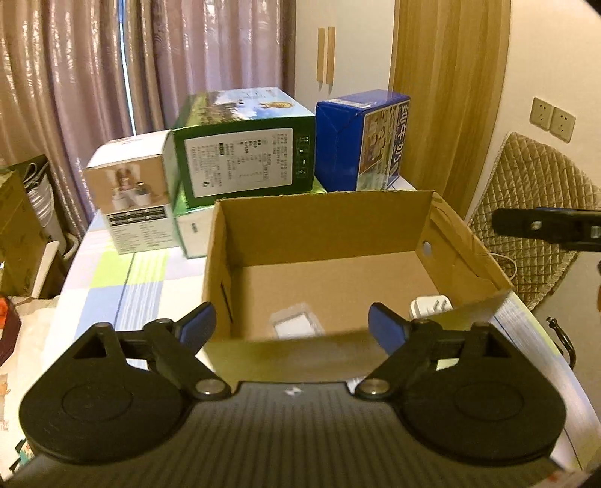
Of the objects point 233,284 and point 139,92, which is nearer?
point 233,284

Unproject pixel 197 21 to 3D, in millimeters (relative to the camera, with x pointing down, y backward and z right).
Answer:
(-991, -942, -439)

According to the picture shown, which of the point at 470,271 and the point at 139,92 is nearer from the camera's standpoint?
the point at 470,271

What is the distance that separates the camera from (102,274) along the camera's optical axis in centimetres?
41.9

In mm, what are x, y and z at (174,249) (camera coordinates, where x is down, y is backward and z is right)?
(19, -480, -217)

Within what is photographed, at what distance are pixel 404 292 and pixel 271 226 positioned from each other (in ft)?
0.763

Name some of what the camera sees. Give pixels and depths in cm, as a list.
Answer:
- white carton [132,195]: 39.8 cm
- green carton [244,161]: 38.8 cm
- blue carton [361,139]: 43.2 cm
- open cardboard box [466,248]: 33.4 cm
- table [113,285]: 40.2 cm

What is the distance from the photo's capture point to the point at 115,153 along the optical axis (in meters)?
0.377

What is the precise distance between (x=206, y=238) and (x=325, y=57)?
0.792 meters

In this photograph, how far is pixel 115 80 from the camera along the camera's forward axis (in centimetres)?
96.1

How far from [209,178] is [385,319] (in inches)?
13.46

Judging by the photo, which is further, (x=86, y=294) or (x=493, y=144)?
(x=493, y=144)

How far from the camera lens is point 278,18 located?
3.384ft

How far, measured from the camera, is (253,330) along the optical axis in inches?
14.23

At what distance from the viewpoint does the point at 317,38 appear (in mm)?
881

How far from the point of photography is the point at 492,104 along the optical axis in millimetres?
702

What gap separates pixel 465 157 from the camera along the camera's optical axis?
82.1 centimetres

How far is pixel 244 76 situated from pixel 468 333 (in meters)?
1.458
